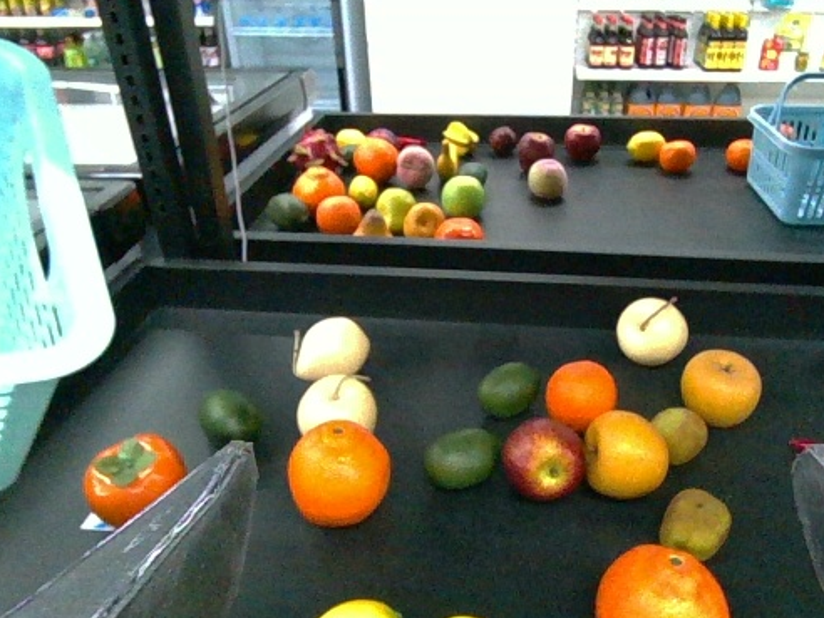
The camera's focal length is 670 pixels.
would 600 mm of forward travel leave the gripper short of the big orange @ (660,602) No
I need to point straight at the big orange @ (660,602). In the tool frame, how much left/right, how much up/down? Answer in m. Right: 0.134 m, down: 0.355 m
